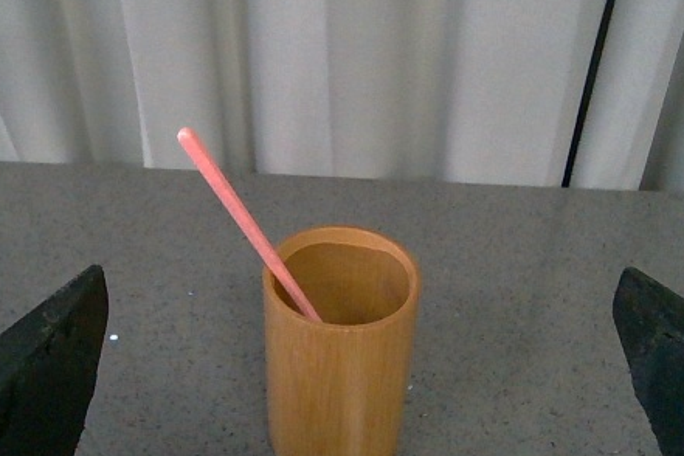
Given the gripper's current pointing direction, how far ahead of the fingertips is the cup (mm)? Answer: 131
